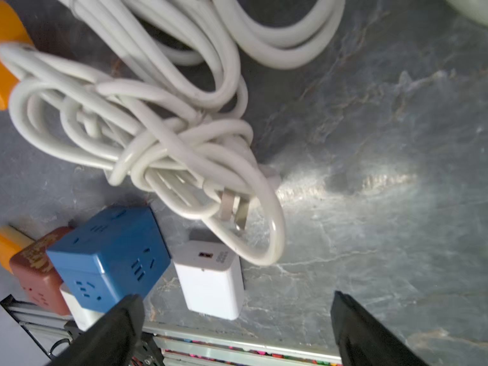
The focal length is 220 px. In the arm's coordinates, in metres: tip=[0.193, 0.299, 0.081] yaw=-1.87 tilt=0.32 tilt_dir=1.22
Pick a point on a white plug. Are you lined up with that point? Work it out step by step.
White plug: pixel (206, 264)
Going straight down, the gripper lands at: (267, 218)
Offset right in the image: about -0.040 m
Offset up in the image: about -0.033 m
Image right, in the arm's axes = (cos(yaw), sin(yaw)) = (cos(-1.87), sin(-1.87)) = (-0.295, -0.956)
Image up, in the arm's axes = (-sin(yaw), cos(yaw)) = (0.956, -0.295)
Move = offset right * image right + offset up * image up = -0.040 * (-0.295, -0.956) + (-0.033) * (0.956, -0.295) = (-0.020, 0.048) m
New position = tip + move = (0.193, 0.299) + (-0.020, 0.048) = (0.173, 0.347) m
Length of the move = sqrt((-0.020)^2 + 0.048^2) = 0.052 m
Lined up (within 0.02 m)? 0.052 >= 0.02, so no
